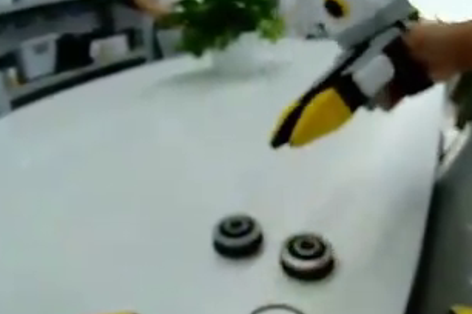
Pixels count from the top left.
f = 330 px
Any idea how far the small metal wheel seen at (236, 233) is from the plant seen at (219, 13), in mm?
~739 millimeters
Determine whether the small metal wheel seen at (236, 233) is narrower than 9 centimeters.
Yes
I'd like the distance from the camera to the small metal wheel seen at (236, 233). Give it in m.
~0.26 meters
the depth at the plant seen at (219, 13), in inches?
~32 inches
